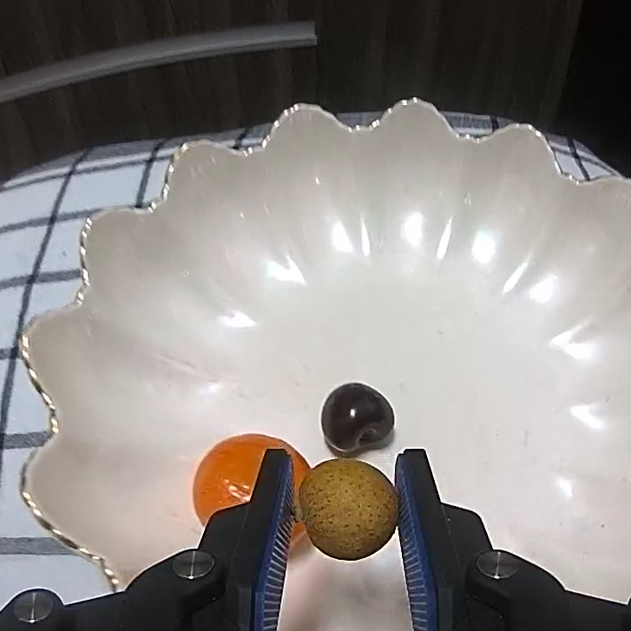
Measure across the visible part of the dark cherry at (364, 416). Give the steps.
Actual size ≈ 2.8 cm
Opposite edges: (322, 427), (393, 409)
Size in pixels = √((393 - 322)² + (427 - 409)²) = 73 px
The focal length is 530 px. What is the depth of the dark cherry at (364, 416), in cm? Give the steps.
Depth = focal length · actual size / size in pixels = 530 · 2.8 / 73 = 20.3 cm
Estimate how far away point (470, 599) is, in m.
0.07
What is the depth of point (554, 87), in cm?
77.8
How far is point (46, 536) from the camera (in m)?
0.19
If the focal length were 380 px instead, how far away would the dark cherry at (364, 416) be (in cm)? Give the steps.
Depth = focal length · actual size / size in pixels = 380 · 2.8 / 73 = 14.6 cm
